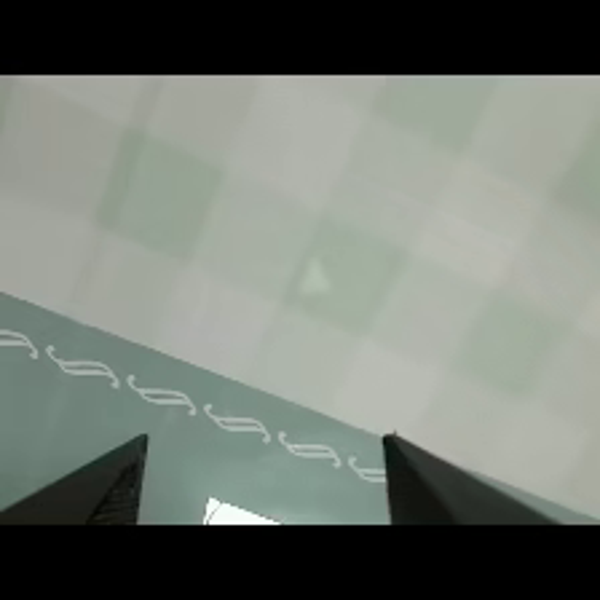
Report the depth value at the spot at (472,226). 244 millimeters
How far off is the spot at (598,304) from the spot at (79,456)? 234 millimeters
Is the spot at (413,362) out past 180 millimeters from the camera? Yes
Along the viewing direction, how far away is the spot at (79,456)? 280 millimeters
The spot at (188,360) — depth? 263 millimeters
Report the depth value at the spot at (598,304). 255 millimeters
